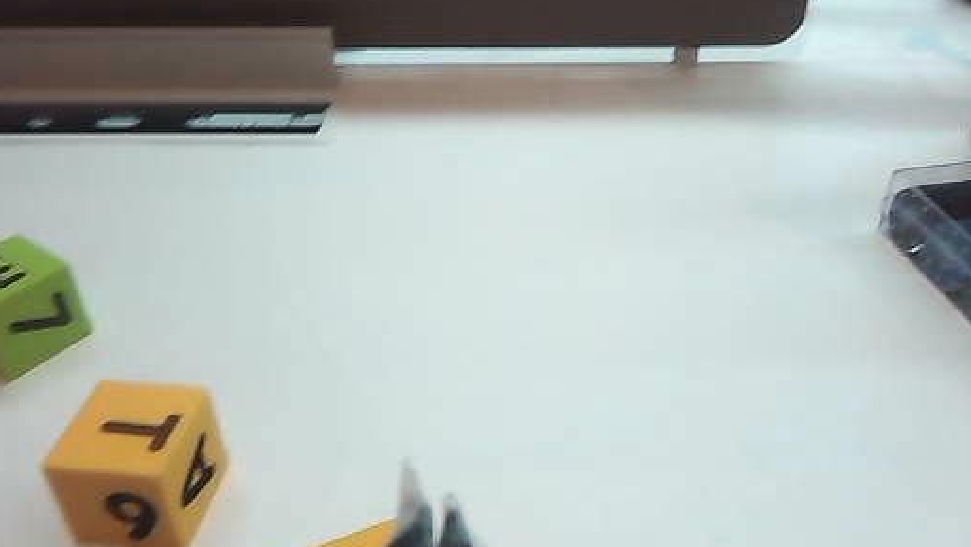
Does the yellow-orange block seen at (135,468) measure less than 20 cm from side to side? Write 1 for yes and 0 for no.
1

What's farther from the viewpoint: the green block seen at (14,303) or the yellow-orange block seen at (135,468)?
the green block

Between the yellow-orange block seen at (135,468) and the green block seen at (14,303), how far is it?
15.5 cm

